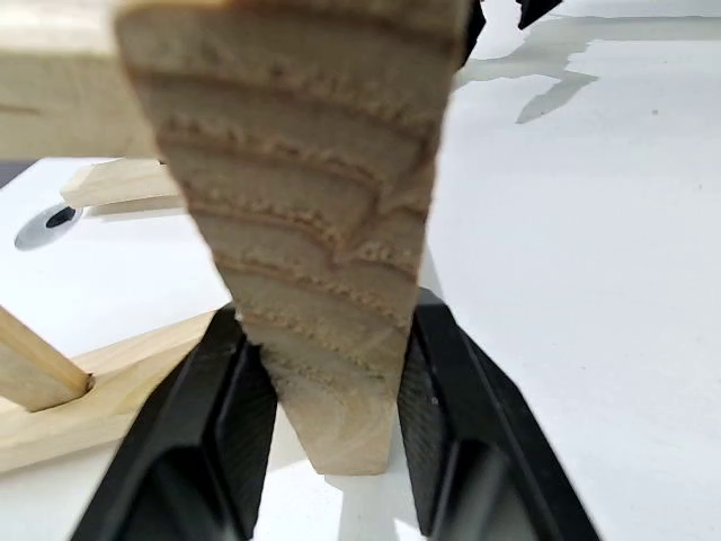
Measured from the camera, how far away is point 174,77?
0.123ft

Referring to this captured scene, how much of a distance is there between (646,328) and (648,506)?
6.8 centimetres

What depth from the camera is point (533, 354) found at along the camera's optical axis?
14.4 centimetres

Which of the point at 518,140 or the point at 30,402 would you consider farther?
the point at 518,140

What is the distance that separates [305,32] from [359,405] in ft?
0.230

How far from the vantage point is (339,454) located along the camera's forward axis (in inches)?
4.37

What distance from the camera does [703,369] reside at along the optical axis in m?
0.125

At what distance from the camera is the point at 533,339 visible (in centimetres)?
14.8

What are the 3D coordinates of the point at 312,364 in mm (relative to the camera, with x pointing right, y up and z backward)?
(-9, -16, -68)

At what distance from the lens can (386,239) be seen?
52 millimetres

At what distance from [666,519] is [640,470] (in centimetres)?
1.4

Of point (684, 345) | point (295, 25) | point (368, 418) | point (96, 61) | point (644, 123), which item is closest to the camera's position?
point (295, 25)

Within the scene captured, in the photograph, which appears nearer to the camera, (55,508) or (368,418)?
(368,418)

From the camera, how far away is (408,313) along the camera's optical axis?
0.060 meters

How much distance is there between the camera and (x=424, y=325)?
0.065 m

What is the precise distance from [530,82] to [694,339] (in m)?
0.245

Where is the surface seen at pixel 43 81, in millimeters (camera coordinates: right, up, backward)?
(-58, 38, -62)

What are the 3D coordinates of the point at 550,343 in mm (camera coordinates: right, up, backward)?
(82, -25, -145)

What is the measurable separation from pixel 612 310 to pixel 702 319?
1.24 inches

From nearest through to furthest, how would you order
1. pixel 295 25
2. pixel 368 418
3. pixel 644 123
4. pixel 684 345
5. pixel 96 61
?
1. pixel 295 25
2. pixel 96 61
3. pixel 368 418
4. pixel 684 345
5. pixel 644 123

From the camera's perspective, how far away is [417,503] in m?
0.066

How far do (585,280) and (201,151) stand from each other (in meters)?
0.173

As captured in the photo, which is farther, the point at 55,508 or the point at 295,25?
the point at 55,508
